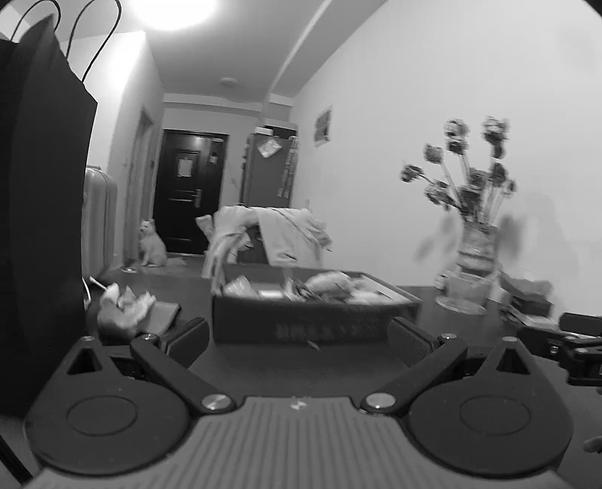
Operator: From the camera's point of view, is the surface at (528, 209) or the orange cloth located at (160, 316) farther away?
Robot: surface at (528, 209)
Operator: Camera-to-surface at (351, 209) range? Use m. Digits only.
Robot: 1.81
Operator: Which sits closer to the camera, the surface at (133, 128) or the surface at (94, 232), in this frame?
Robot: surface at (94, 232)
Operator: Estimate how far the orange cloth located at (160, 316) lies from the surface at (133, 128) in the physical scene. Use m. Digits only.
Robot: 3.21
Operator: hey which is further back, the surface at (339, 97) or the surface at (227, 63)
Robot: surface at (227, 63)
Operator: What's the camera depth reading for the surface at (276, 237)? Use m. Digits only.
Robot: 1.23
